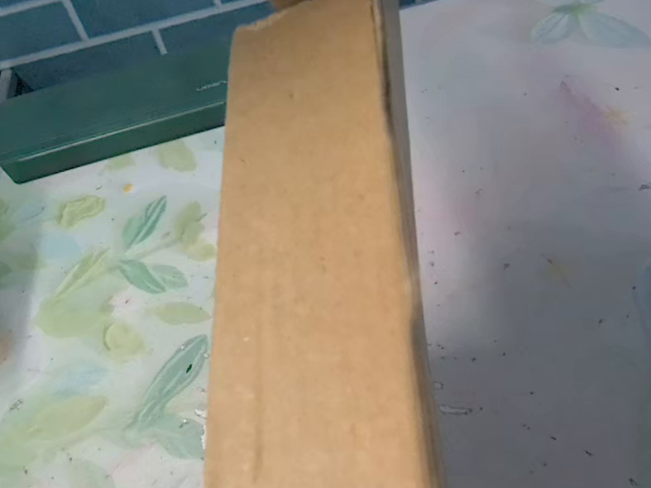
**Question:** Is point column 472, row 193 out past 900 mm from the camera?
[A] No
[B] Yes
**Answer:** A

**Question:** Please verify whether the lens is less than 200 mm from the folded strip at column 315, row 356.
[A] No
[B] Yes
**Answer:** B

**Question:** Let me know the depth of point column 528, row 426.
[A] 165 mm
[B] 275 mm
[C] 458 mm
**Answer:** B

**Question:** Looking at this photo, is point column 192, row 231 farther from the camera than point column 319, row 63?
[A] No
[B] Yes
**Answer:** B

